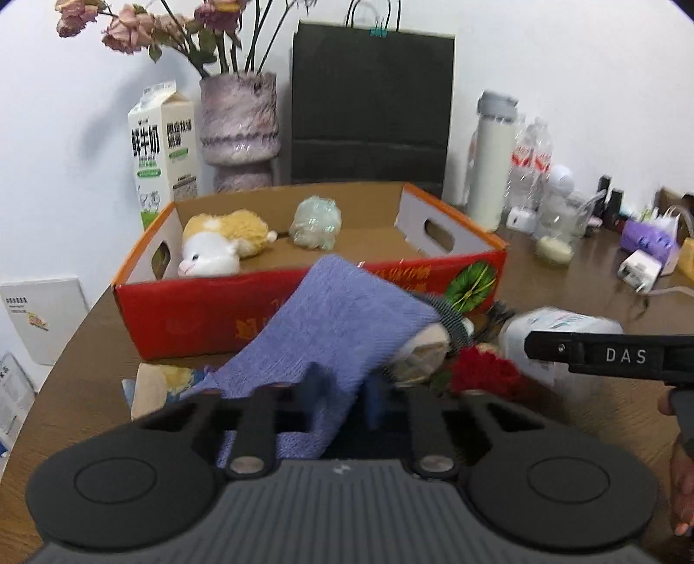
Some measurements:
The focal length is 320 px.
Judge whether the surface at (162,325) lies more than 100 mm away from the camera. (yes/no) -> yes
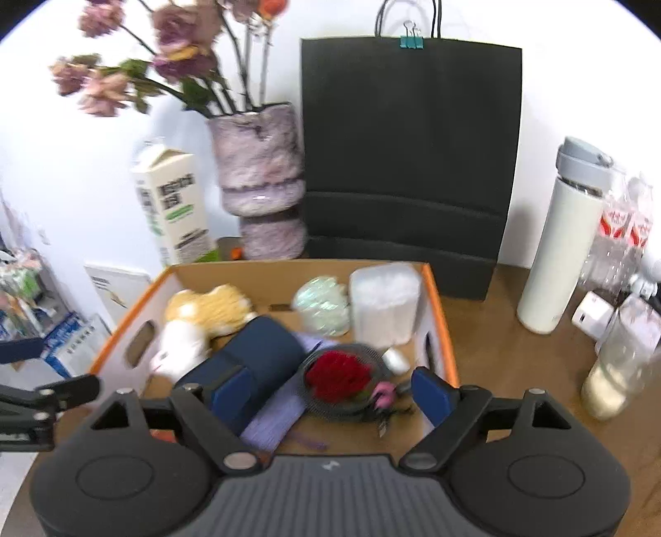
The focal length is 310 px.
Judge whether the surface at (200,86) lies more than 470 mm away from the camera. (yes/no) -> no
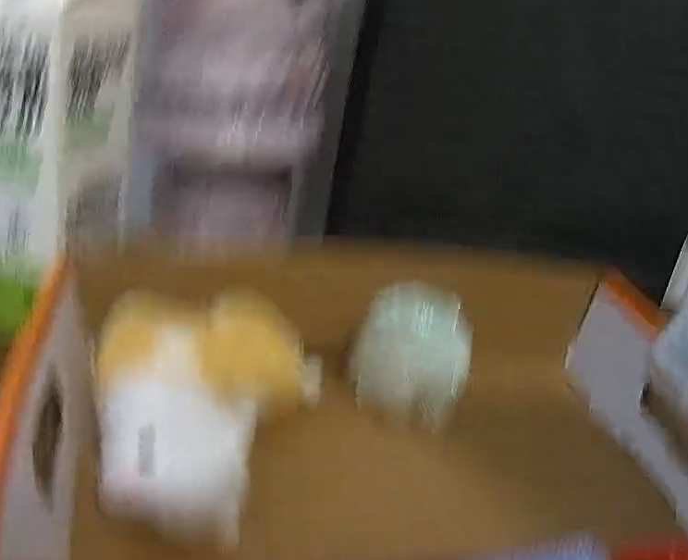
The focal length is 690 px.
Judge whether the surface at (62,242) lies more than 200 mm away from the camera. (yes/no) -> yes
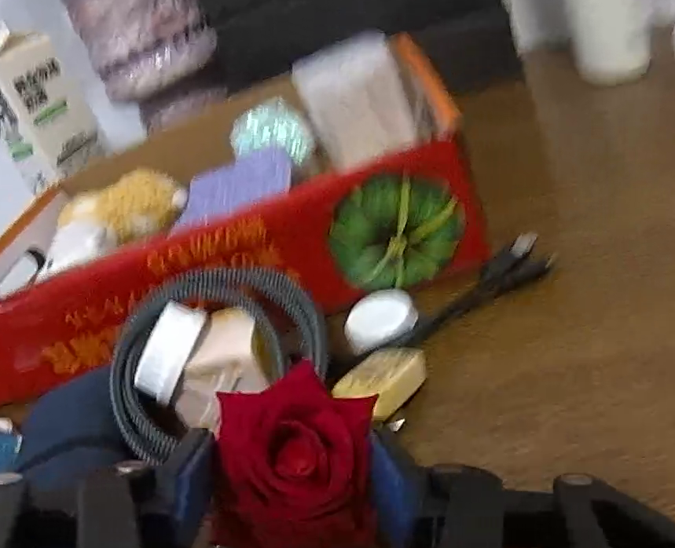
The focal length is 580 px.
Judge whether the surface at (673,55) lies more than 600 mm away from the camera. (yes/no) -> no
